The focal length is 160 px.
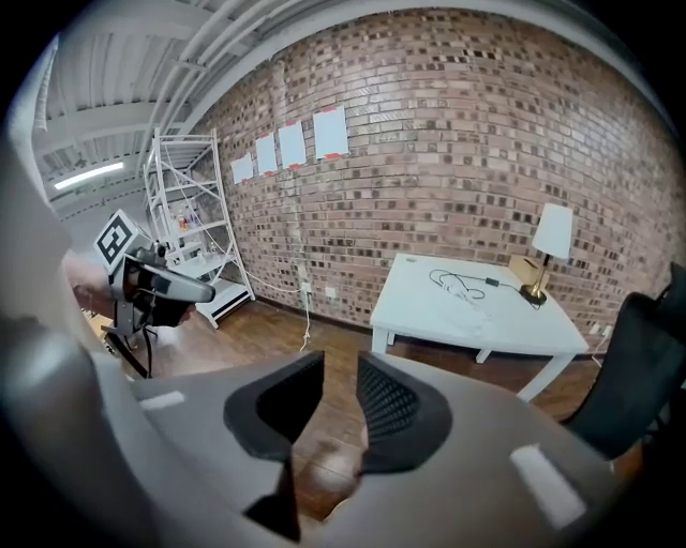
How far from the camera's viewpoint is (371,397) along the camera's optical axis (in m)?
0.090

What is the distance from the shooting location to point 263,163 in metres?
1.045

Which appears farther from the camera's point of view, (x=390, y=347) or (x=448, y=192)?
(x=390, y=347)

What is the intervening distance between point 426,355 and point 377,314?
0.942 metres

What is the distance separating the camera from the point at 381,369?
8.2cm

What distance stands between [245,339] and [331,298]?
93.3 centimetres

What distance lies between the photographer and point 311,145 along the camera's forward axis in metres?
0.855

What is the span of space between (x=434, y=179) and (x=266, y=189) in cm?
118.6

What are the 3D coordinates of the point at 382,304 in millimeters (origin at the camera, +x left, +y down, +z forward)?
(-136, 109, 529)

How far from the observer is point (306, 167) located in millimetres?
940

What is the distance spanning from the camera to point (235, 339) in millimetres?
1338

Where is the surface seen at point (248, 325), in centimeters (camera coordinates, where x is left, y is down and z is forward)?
(98.2, 56.3, 151.1)

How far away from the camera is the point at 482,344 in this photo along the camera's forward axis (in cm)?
34.6

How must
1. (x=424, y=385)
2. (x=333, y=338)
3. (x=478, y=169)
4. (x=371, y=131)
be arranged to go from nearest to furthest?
(x=424, y=385) → (x=478, y=169) → (x=371, y=131) → (x=333, y=338)

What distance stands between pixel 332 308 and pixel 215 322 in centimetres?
130.1

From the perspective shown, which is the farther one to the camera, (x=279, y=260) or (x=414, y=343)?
(x=279, y=260)

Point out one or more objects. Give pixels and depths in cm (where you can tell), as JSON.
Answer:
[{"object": "lamp", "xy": [550, 247]}, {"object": "white table", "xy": [429, 311], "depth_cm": 47.1}]

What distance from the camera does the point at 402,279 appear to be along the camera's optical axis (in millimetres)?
664
